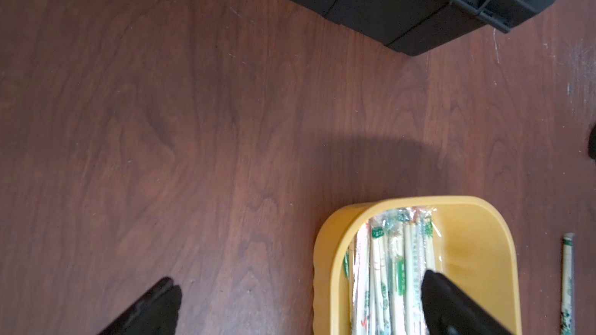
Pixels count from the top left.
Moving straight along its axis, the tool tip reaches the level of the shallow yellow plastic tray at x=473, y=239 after 10.0 centimetres.
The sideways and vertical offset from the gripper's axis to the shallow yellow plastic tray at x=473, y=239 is 14.9 centimetres right and 9.1 centimetres down.
